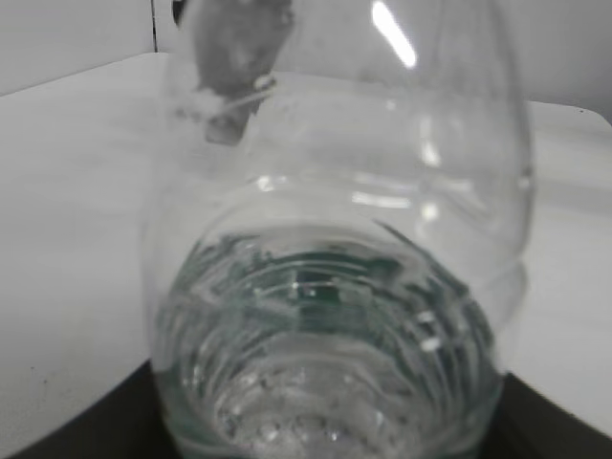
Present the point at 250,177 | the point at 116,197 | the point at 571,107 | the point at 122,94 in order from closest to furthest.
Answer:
the point at 116,197 < the point at 250,177 < the point at 122,94 < the point at 571,107

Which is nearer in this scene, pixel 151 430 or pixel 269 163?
pixel 151 430

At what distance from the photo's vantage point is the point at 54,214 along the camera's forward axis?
27.5cm

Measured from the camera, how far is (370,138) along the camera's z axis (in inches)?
16.82

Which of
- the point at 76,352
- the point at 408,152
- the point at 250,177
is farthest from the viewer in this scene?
the point at 408,152

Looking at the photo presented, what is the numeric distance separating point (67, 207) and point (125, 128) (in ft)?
0.436

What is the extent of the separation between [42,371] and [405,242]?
0.194m

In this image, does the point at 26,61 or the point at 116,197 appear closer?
the point at 116,197

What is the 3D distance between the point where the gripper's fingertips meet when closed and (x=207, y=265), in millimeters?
137

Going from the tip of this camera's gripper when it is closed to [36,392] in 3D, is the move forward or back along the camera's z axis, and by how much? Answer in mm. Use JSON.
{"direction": "forward", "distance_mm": 52}

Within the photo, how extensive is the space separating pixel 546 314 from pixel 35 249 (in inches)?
10.21

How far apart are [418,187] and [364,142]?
0.088 meters

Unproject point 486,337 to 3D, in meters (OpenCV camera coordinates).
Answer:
(0.083, 0.057, 0.218)

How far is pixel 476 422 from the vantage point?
8.6cm

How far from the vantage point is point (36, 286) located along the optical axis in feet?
0.725

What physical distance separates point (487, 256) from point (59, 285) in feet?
0.748

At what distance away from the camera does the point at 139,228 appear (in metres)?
0.269

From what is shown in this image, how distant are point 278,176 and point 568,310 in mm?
200

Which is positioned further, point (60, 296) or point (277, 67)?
point (277, 67)

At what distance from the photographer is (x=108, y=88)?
0.486 m

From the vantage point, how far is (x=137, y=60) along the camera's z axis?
23.03 inches

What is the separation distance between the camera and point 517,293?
0.248 m

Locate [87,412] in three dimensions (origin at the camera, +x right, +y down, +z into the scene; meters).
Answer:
(-0.036, 0.033, 0.078)

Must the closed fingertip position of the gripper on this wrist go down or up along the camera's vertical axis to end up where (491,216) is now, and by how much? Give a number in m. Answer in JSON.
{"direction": "up", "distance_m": 0.033}

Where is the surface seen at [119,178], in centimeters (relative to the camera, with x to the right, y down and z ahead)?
(-12.7, -2.4, 32.0)

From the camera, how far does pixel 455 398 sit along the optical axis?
0.317 ft

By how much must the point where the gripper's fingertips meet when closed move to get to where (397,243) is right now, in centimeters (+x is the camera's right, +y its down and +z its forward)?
(5.2, -1.8, 16.0)
